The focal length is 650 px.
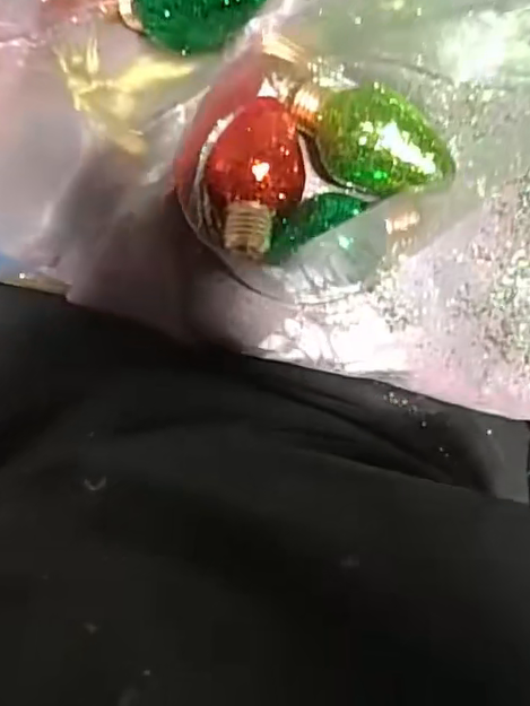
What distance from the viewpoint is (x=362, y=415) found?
1.283 feet

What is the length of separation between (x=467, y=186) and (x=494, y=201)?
0.061 ft

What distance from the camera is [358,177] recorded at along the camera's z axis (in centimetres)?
34.9

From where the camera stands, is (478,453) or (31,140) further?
(478,453)

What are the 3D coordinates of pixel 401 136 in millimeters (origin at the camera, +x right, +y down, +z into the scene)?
(68, -109, 334)

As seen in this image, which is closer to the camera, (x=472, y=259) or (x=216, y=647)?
(x=216, y=647)

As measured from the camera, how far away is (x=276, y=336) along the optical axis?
0.383m

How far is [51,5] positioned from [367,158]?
0.200 metres

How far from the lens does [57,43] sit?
1.188 feet

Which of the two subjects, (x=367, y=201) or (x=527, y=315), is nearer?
(x=367, y=201)

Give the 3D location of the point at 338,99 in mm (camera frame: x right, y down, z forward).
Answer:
(38, -133, 346)

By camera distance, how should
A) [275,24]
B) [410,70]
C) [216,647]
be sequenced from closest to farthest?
1. [216,647]
2. [275,24]
3. [410,70]

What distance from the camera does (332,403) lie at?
391mm

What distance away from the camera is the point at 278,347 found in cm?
38.4

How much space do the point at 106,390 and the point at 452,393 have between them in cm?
20.1

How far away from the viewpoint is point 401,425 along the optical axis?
0.395 meters

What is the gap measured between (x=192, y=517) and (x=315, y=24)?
291mm

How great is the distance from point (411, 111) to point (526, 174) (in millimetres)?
99

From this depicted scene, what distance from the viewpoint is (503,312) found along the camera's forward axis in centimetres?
40.0

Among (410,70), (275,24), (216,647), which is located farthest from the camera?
(410,70)

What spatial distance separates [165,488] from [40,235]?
202 millimetres

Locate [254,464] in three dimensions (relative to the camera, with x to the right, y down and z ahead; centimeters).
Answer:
(-0.4, 4.2, 24.6)

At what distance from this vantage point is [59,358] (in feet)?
1.165
